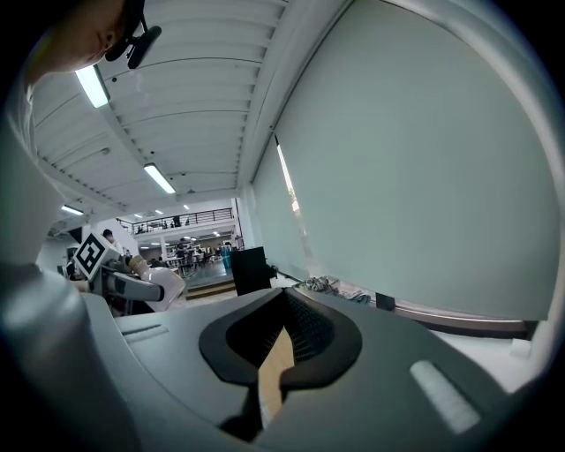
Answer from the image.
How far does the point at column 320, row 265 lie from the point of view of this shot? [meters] Around 1.27 m
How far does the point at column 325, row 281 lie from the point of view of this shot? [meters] Around 1.09 m
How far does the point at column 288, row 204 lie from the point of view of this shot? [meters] Around 1.69 m
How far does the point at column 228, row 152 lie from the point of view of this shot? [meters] Around 2.36 m
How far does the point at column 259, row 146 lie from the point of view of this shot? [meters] Around 2.05 m
